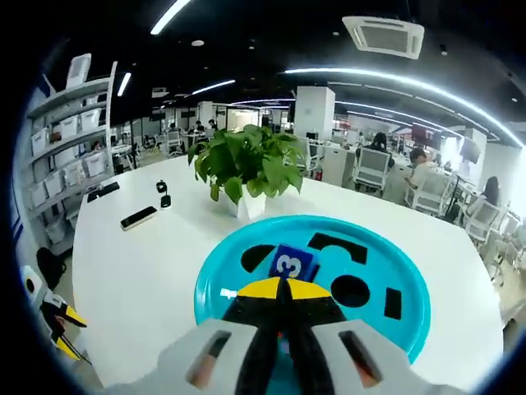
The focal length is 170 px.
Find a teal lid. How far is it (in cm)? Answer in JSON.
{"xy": [222, 279], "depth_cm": 12.1}
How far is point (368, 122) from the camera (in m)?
4.861
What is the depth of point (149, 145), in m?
5.147
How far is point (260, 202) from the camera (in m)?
0.582
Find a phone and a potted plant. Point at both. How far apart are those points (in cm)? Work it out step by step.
Phone: pixel (138, 217), depth ≈ 48.6 cm
Potted plant: pixel (246, 164), depth ≈ 44.7 cm
Gap in the image plane ≈ 46.1 cm
Depth gap = 48.6 - 44.7 = 3.9 cm
Straight-line distance = sqrt(gap in the image plane^2 + depth gap^2) = sqrt(46.1^2 + 3.9^2) = 46.3 cm
